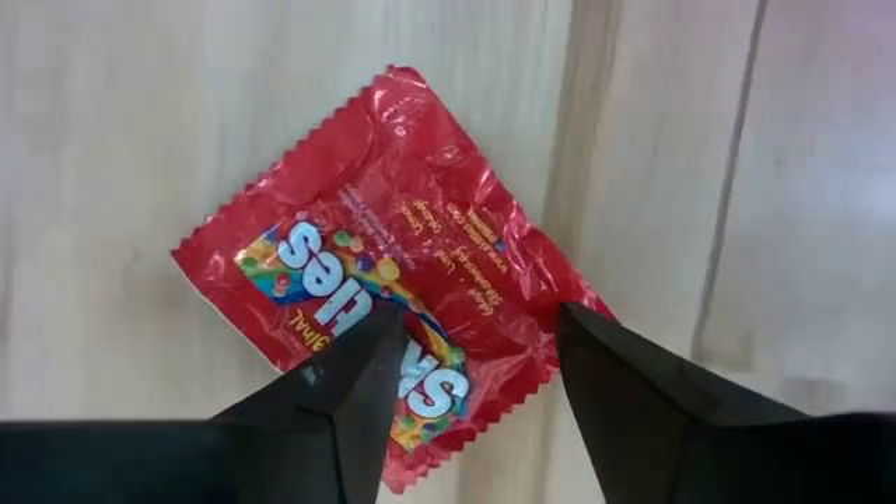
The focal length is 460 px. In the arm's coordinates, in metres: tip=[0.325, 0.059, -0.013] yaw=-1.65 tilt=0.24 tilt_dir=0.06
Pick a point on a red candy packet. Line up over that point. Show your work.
Red candy packet: at (385, 273)
Where the gripper would land: (490, 325)
Offset right in the image ≈ -0.023 m
Offset up in the image ≈ 0.015 m
Image right, in the arm's axes = (cos(yaw), sin(yaw)) = (cos(-1.65), sin(-1.65)) = (-0.079, -0.997)
Image up, in the arm's axes = (-sin(yaw), cos(yaw)) = (0.997, -0.079)
Move = offset right * image right + offset up * image up = -0.023 * (-0.079, -0.997) + 0.015 * (0.997, -0.079) = (0.017, 0.022) m
New position = tip + move = (0.325, 0.059) + (0.017, 0.022) = (0.342, 0.081) m
Length of the move = sqrt(0.017^2 + 0.022^2) = 0.028 m
Already lined up (within 0.02 m)? 0.028 >= 0.02, so no
